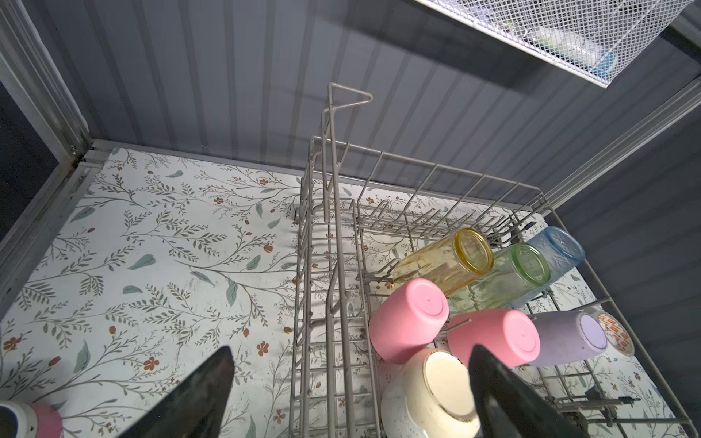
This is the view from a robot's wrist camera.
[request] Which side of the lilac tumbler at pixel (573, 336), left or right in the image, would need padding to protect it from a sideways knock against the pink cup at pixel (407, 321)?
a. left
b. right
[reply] a. left
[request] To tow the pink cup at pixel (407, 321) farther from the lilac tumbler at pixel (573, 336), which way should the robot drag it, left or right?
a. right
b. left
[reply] b. left
